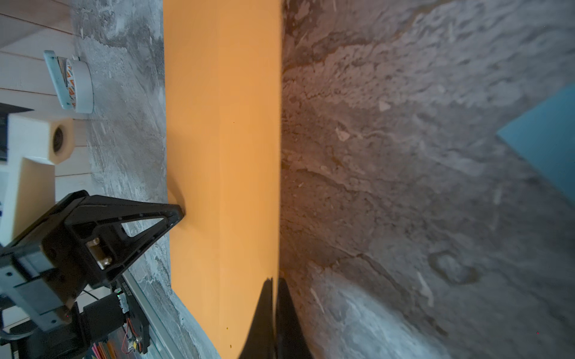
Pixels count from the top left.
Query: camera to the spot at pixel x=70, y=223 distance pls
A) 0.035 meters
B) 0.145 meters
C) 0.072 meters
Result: B
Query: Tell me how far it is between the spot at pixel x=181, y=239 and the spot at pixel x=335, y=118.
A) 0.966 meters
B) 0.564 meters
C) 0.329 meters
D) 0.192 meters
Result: D
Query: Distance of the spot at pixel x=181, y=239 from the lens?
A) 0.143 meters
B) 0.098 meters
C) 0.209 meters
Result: C
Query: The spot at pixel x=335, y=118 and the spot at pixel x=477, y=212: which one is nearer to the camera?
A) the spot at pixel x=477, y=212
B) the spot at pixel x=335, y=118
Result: A
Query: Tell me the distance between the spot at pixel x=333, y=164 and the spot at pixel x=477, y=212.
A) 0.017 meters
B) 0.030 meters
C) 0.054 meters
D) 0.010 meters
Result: C
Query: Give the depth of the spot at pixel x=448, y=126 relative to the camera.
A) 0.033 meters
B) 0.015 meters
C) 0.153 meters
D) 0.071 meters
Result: D
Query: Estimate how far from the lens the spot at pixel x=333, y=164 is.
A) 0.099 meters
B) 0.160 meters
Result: A
